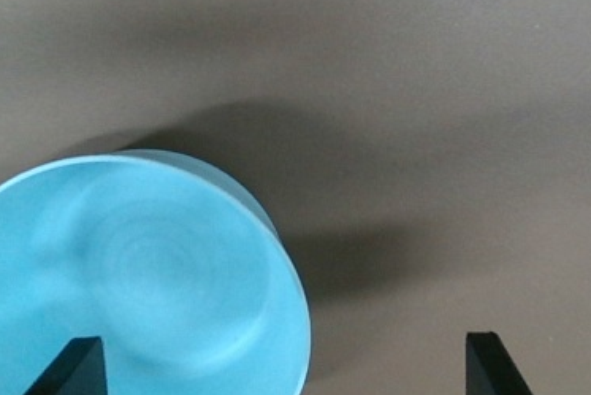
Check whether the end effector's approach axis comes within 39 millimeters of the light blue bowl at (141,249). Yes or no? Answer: No
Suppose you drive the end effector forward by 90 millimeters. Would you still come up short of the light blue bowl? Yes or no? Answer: No
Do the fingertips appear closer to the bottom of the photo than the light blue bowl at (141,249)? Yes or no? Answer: Yes
